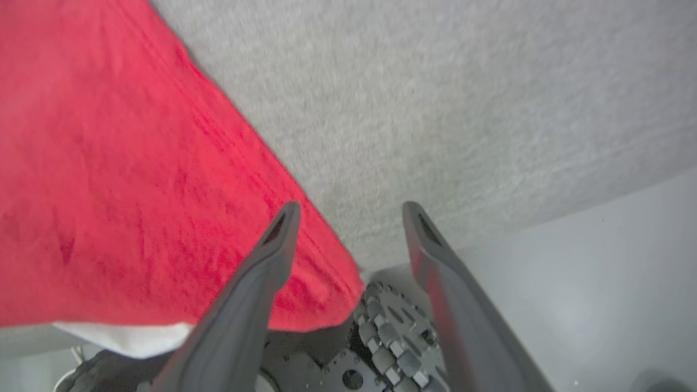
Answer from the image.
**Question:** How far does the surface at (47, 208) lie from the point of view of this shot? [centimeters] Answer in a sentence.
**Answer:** The surface at (47, 208) has a depth from the camera of 15.7 centimeters.

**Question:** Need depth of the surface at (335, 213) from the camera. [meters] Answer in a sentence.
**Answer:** From the viewpoint of this photo, the surface at (335, 213) is 0.178 meters away.

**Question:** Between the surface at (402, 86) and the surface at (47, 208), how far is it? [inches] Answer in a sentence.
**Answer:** As the crow flies, the surface at (47, 208) to the surface at (402, 86) is 9.0 inches.

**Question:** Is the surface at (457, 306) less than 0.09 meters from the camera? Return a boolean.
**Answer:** True

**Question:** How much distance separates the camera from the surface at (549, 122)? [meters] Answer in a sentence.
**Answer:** The estimated depth of the surface at (549, 122) from the camera is 0.138 meters.

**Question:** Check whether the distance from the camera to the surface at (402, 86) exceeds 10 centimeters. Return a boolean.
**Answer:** True

